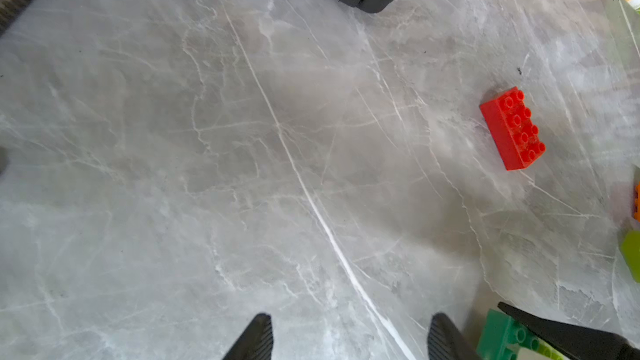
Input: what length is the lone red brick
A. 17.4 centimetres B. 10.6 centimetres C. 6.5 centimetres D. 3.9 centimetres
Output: C.
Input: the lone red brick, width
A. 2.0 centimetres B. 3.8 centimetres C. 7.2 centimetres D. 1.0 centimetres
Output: B.
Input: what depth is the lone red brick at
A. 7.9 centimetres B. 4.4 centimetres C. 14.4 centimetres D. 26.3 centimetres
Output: D.
